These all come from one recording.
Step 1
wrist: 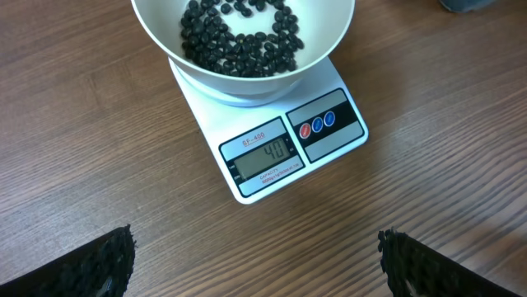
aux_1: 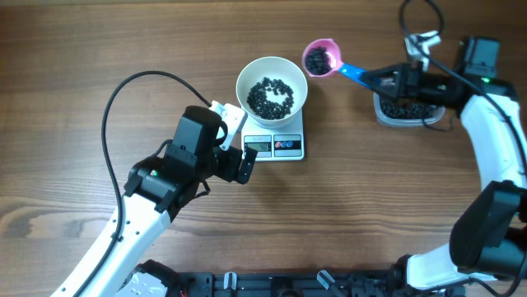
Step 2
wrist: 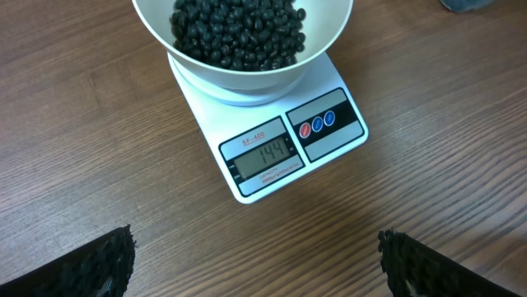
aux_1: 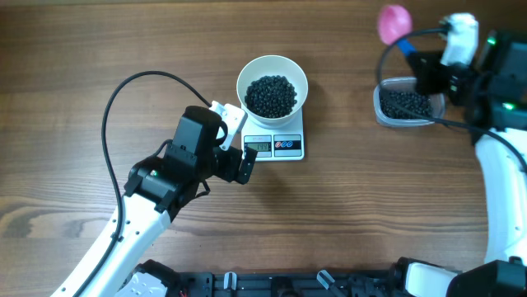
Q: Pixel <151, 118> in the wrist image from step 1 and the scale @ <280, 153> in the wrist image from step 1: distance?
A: Roughly 0.134 metres.
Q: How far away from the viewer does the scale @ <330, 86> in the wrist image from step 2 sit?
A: About 0.272 metres from the camera.
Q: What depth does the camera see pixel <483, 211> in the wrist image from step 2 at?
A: It's about 0.287 metres away.
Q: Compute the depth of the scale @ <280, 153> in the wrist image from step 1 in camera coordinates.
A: Close to 0.256 metres.
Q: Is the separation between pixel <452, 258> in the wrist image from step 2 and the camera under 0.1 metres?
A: No.
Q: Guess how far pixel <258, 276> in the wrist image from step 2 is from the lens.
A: I'd say 0.247 metres.
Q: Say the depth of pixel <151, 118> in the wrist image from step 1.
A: I'd estimate 0.269 metres.
